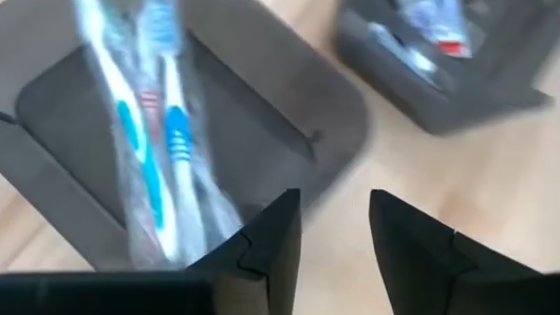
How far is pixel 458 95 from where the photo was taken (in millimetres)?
183

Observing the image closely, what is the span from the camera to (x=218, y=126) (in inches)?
8.98

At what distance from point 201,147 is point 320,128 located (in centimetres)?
7.9

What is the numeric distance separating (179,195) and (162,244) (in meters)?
0.026

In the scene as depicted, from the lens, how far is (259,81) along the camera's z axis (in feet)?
0.744

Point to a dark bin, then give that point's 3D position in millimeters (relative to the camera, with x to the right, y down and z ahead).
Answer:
(281, 80), at (1, -47, 208)

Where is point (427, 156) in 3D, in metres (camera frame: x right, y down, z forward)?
(0.104, 0.000, 0.234)

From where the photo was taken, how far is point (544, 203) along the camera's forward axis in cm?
23.3

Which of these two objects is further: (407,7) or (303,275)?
(407,7)

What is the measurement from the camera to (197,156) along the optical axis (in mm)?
198

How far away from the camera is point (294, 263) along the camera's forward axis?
0.092 metres

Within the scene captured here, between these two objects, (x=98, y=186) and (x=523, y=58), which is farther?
(x=523, y=58)

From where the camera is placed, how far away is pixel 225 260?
65 mm

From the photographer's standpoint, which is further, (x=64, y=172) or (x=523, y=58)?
(x=523, y=58)

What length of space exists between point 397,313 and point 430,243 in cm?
2.6

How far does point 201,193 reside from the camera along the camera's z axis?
0.636 feet

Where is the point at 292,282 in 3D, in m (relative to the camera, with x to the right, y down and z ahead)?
(0.003, 0.032, 0.089)
